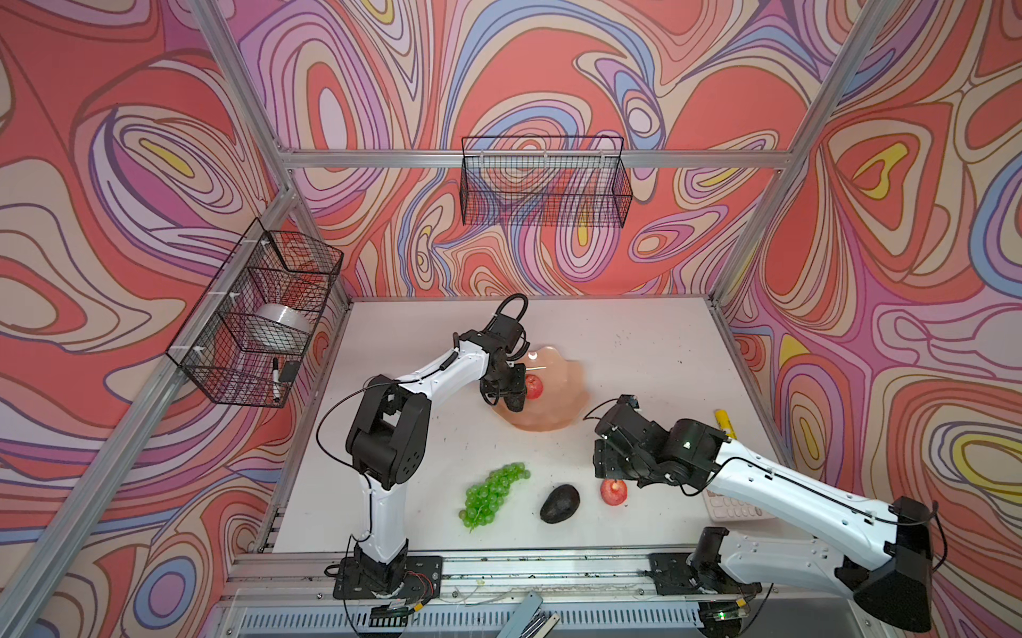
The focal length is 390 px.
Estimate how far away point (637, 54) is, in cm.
80.0
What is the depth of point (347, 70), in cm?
80.1
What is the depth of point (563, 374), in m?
1.02
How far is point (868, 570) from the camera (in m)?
0.43
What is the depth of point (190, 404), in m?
0.68
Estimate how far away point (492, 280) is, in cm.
123.1
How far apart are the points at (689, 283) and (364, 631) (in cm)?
123.1
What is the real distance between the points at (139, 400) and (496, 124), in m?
0.83
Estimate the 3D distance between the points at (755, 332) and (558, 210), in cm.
65.2
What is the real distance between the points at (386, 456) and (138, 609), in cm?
45.6
